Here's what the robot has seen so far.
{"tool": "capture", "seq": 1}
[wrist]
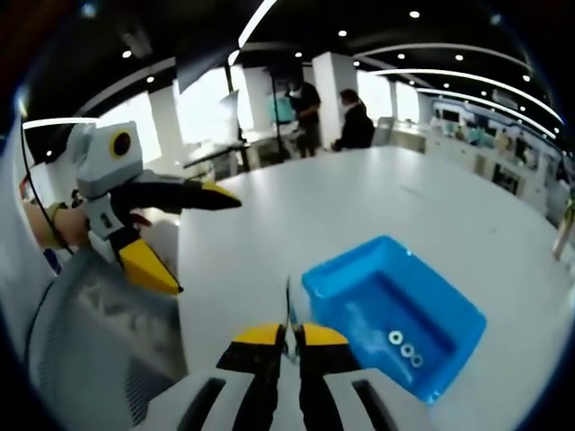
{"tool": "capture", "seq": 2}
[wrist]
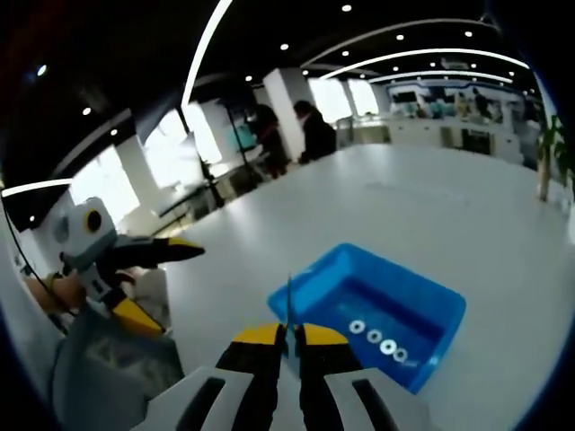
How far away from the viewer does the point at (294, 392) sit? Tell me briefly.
13.9 cm, roughly.
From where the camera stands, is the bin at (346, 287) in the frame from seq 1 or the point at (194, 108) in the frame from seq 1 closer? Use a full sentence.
That would be the bin at (346, 287) in the frame from seq 1.
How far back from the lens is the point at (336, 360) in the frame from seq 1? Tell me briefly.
Around 6.2 cm.
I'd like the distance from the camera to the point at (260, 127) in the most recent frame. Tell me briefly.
It's 206.0 cm away.
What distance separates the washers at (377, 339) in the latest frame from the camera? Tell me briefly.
That's 16.0 cm.
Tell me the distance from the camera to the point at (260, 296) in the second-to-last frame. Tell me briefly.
It's 23.4 cm away.
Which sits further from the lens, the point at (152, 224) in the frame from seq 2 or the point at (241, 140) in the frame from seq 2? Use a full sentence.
It would be the point at (152, 224) in the frame from seq 2.
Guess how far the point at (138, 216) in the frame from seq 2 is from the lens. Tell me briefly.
Looks like 300.1 cm.
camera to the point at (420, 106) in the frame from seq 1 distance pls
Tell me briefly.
Depth: 396.5 cm.
